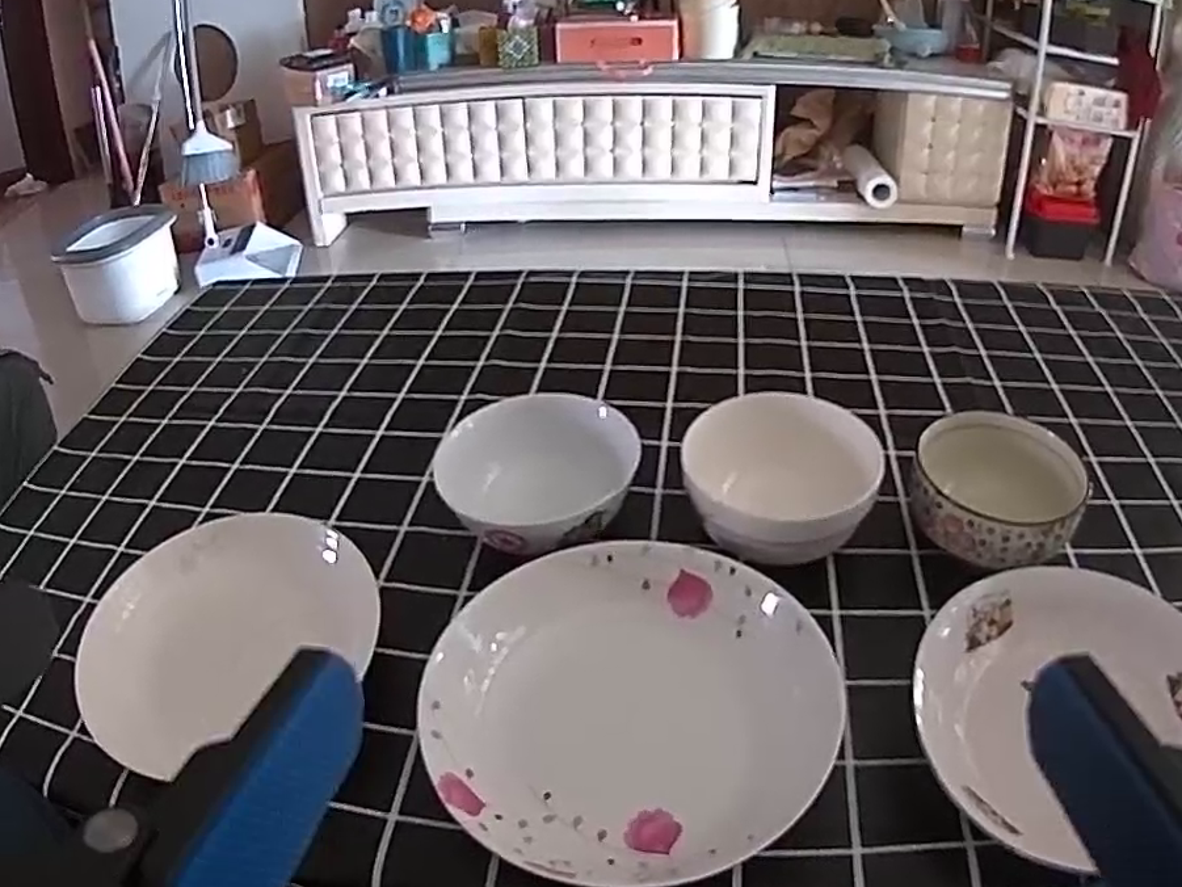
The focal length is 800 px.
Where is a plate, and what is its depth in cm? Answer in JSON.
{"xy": [635, 710], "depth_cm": 35.9}
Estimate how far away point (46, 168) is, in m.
2.66
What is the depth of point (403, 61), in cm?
164.4
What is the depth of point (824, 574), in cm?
44.1
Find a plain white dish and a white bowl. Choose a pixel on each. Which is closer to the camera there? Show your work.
Plain white dish: at (205, 621), depth ≈ 37.9 cm
White bowl: at (533, 473), depth ≈ 47.0 cm
Compare the depths: 37.9 < 47.0
Closer to the camera: plain white dish
